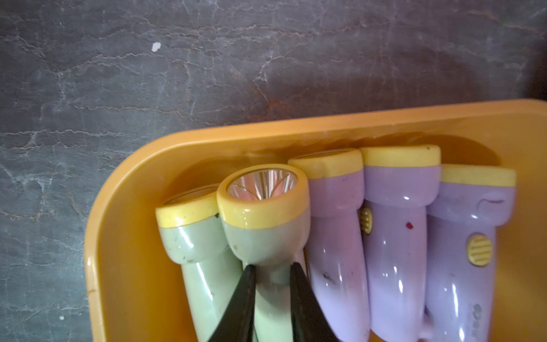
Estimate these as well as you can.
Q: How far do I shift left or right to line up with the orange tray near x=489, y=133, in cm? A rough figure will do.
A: 13 centimeters to the right
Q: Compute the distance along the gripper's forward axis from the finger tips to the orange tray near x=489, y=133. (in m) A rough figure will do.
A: 0.05 meters
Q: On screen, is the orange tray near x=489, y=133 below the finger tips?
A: no
